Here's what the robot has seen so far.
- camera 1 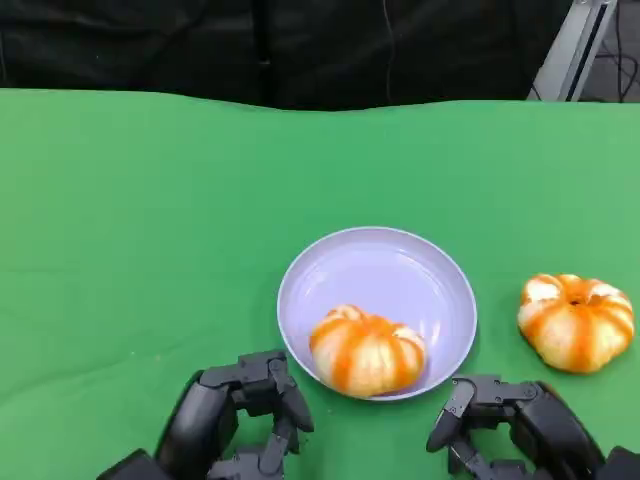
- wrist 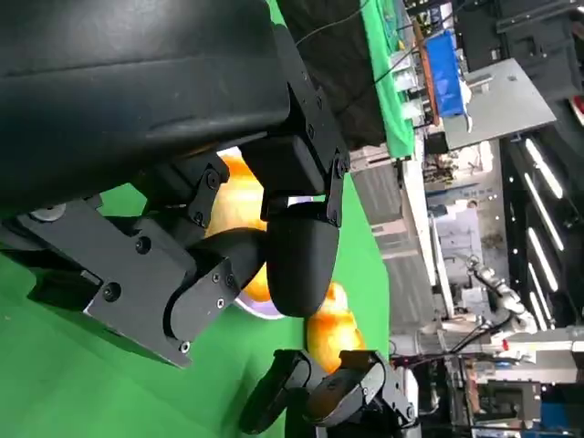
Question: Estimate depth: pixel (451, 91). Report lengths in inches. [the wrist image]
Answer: about 43 in

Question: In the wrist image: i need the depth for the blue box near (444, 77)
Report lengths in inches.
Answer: about 42 in

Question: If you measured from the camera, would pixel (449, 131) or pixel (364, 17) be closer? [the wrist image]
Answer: pixel (364, 17)

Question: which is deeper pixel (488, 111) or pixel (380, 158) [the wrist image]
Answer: pixel (488, 111)

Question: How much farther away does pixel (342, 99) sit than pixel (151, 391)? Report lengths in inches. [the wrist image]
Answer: about 34 in

